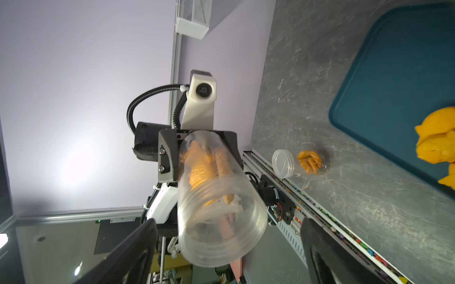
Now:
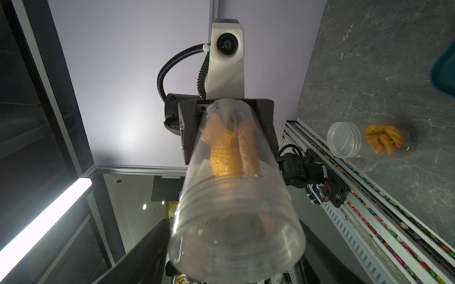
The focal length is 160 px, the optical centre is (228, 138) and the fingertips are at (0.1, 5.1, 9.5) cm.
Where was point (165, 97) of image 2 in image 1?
[135, 126]
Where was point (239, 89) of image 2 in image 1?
[209, 122]
